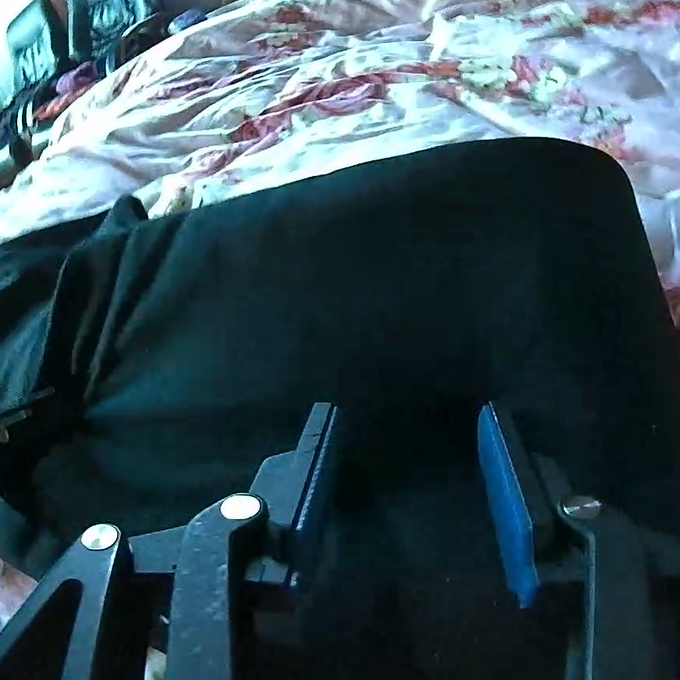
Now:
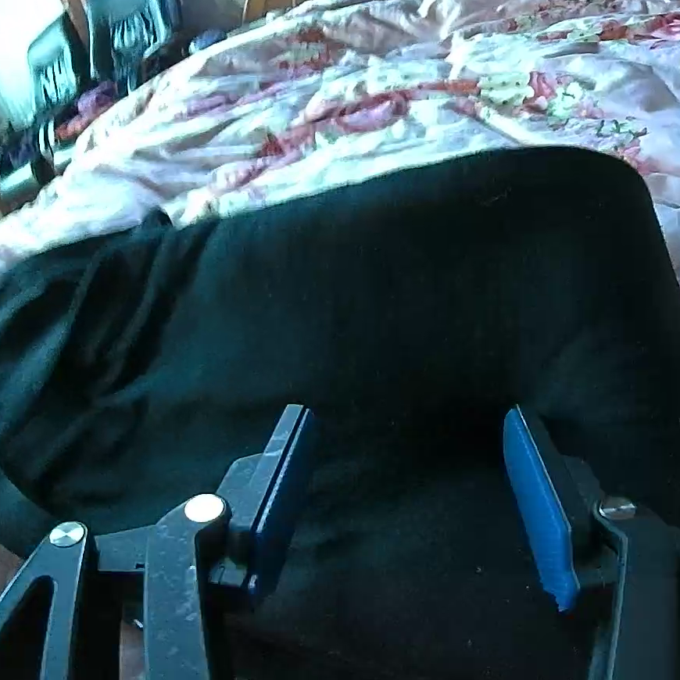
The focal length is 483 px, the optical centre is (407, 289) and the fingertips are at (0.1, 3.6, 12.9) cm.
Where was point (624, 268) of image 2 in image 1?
[605, 267]
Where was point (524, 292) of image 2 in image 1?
[498, 292]
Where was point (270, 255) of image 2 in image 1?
[238, 249]
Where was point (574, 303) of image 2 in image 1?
[551, 298]
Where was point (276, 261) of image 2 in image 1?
[242, 255]
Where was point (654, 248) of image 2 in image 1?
[635, 242]
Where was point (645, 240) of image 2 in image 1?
[625, 234]
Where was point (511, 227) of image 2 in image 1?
[487, 222]
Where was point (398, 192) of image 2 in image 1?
[374, 181]
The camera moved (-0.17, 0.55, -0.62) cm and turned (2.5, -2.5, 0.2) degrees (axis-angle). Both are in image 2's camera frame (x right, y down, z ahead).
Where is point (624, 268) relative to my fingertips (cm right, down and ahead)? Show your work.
In image 1: (605, 267)
Lens distortion: significant, but it mostly cancels in the depth
Without the rotation = (605, 267) rotated by (-2.5, 2.5, -0.2) degrees = (630, 287)
Parallax in y = 287 - 268 = 19 px
Pixels from centre = 287 - 289 = -2 px
Depth = (focal length * move down - pixels from centre * move ahead) / parallax = (483 * 0.55 - (-2) * (-0.62)) / 19 = (265.65 - 1.24) / 19 = 264.41 / 19 = 13.9 cm
Right of the camera: about 6.8 cm
Down from the camera: about -0.7 cm
Offset = (right, down, depth) - fingertips = (6.8, -0.7, 13.9) - (0.1, 3.6, 12.9) = (6.7, -4.3, 1.0) cm
Is that point where the fingertips would close? no
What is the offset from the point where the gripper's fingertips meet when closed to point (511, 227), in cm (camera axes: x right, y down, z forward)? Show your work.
In image 1: (487, 222)
Lens distortion: small
Without the rotation = (487, 222) rotated by (-2.5, 2.5, -0.2) degrees = (508, 243)
Parallax in y = 243 - 227 = 16 px
Pixels from centre = 243 - 289 = -46 px
Depth = (focal length * move down - pixels from centre * move ahead) / parallax = (483 * 0.55 - (-46) * (-0.62)) / 16 = (265.65 - 28.52) / 16 = 237.13 / 16 = 14.8 cm
Right of the camera = (x - centre x) * depth / focal length = (511 - 407) * 14.8 / 483 = 3.2 cm
Down from the camera = (y - centre y) * depth / focal length = (227 - 289) * 14.8 / 483 = -1.9 cm
Offset = (right, down, depth) - fingertips = (3.2, -1.9, 14.8) - (0.1, 3.6, 12.9) = (3.1, -5.5, 1.9) cm
Is that point where the fingertips would close? no
